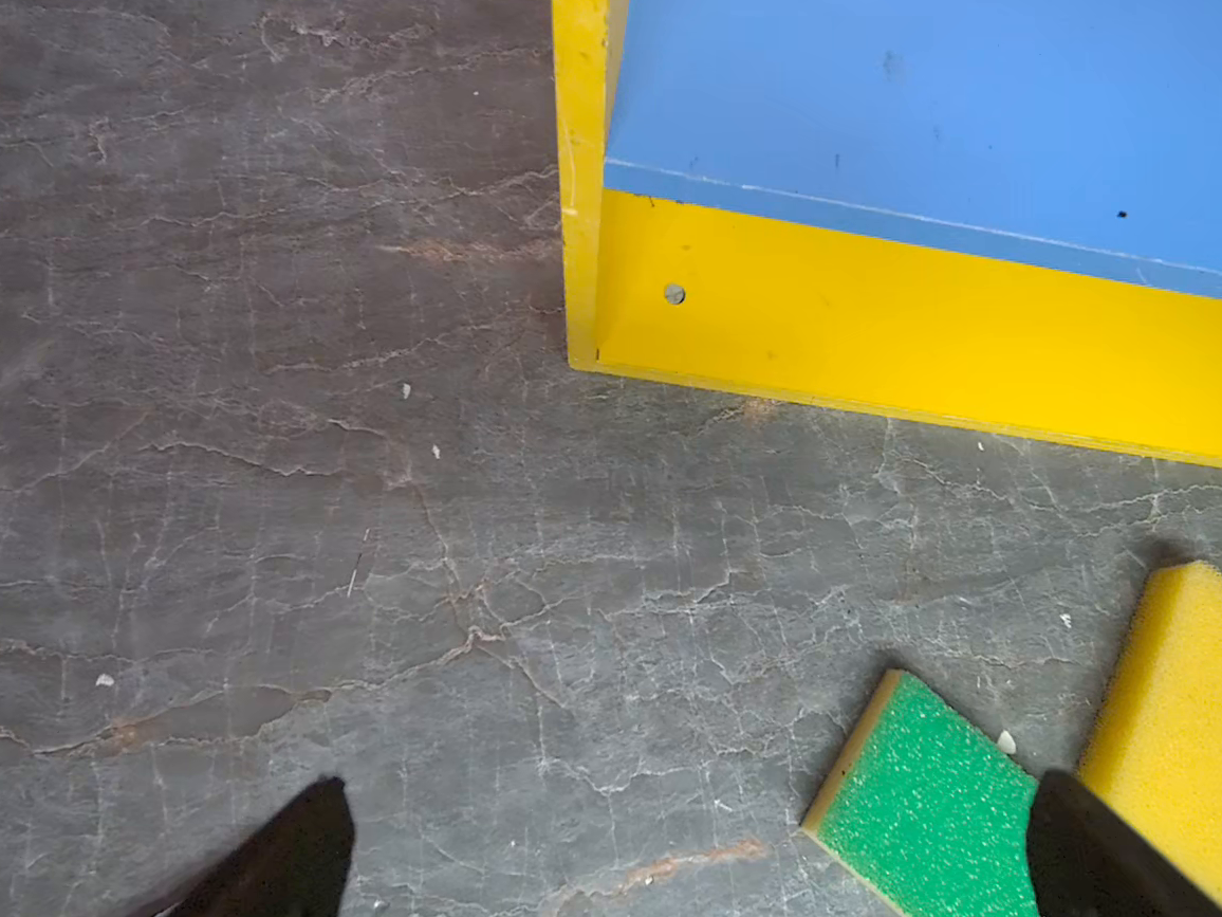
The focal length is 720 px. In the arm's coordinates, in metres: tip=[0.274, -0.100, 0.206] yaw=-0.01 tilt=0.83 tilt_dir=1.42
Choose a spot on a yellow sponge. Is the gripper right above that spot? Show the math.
Yellow sponge: pixel (1207, 719)
Spot straight below the gripper: (615, 732)
Error right in the image: about 0.236 m
Error up in the image: about 0.002 m
Image right, in the arm's axes = (cos(yaw), sin(yaw)) = (cos(-0.01), sin(-0.01)) = (1.000, -0.010)
Image up, in the arm's axes = (-sin(yaw), cos(yaw)) = (0.010, 1.000)
Move = error right * image right + error up * image up = 0.236 * (1.000, -0.010) + 0.002 * (0.010, 1.000) = (0.236, 0.000) m
Target = tip + move = (0.274, -0.100) + (0.236, 0.000) = (0.510, -0.100) m
Distance to move = sqrt(0.236^2 + 0.000^2) = 0.236 m
Lined up (within 0.02 m)? 0.236 >= 0.02, so no
